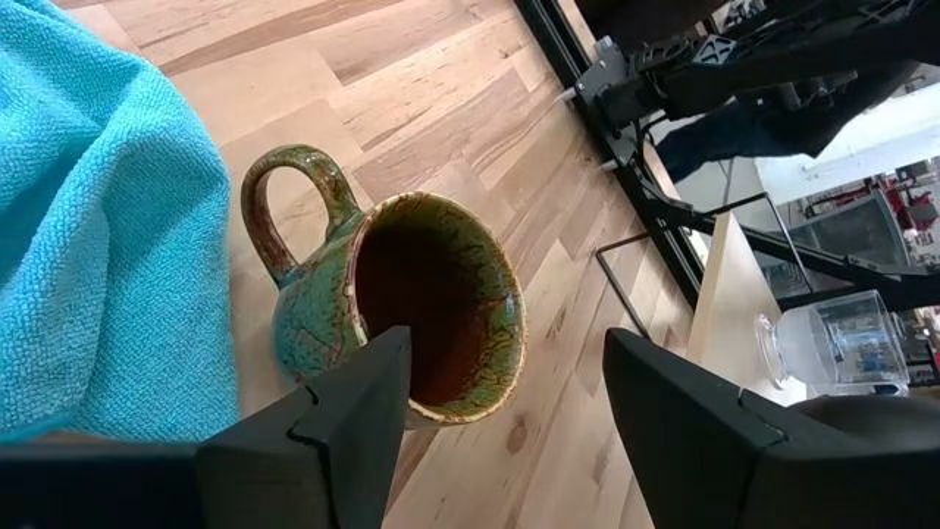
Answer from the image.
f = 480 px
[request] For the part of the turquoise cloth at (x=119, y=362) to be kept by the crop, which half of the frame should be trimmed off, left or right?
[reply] Right
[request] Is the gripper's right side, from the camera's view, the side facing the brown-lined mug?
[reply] No
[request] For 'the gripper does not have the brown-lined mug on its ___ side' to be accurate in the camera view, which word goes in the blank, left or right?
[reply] Right
